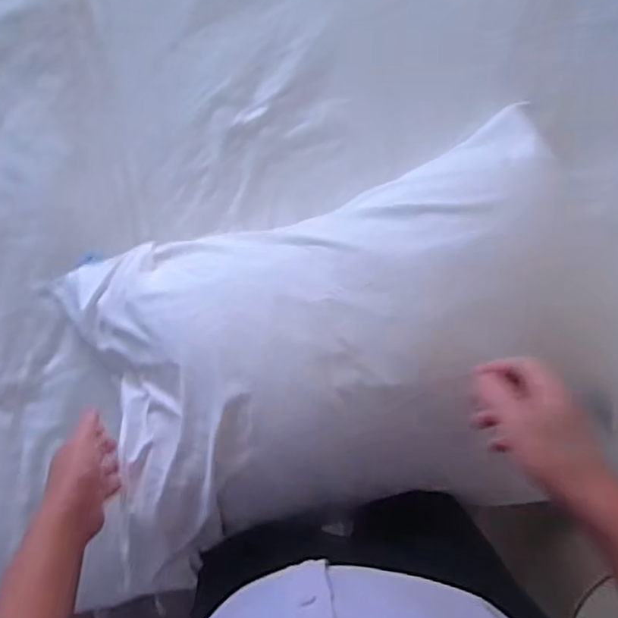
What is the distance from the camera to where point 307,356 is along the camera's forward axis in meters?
0.64

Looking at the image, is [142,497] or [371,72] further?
[371,72]

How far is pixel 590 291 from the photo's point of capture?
0.93 m

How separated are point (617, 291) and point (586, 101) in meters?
0.29

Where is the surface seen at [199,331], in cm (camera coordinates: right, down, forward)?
(-12.1, 2.4, 65.7)

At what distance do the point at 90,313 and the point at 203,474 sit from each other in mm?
267

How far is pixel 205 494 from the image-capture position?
26.61 inches

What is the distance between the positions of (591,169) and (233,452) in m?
0.68

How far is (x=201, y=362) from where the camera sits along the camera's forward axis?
65.1 cm

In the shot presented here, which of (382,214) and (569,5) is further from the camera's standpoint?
(569,5)

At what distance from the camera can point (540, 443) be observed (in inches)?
19.87

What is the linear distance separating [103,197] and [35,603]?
1.762 feet

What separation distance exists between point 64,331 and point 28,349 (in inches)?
2.55

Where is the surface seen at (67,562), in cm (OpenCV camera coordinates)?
(-21.9, 22.8, 55.8)

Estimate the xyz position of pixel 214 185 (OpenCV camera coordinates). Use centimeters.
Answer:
(-14.3, -18.6, 88.0)

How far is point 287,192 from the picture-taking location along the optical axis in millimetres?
888

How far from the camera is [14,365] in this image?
2.815 ft

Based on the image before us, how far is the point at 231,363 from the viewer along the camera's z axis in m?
0.64

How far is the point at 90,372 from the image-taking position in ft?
2.74

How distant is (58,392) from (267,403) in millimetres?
380

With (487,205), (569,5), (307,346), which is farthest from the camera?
(569,5)

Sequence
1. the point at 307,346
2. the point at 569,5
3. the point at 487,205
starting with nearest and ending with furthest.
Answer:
1. the point at 307,346
2. the point at 487,205
3. the point at 569,5

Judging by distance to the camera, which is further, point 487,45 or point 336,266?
point 487,45
